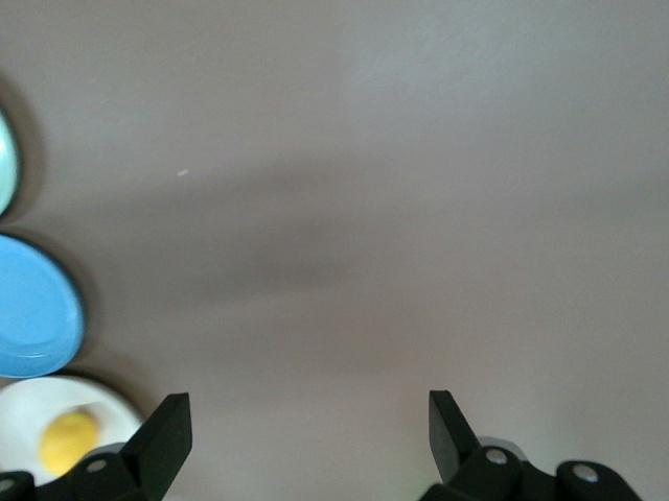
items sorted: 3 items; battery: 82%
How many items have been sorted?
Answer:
3 items
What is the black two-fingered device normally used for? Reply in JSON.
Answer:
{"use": "gripping and picking up objects"}
I want the one farther from the camera, pixel (x=579, y=37) or the point at (x=68, y=442).
Answer:
the point at (x=68, y=442)
how far away is pixel (x=363, y=199) from the camera in this shot
Give it in cm.
Answer:
45.3 centimetres
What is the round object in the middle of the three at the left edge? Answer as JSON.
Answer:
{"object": "blue plate"}
Where along the depth axis is pixel (x=24, y=331), counting from the camera? Give it in cm.
Answer:
52.2 centimetres
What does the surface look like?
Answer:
It is a plain, smooth grey surface with soft shadows and faint reflections.
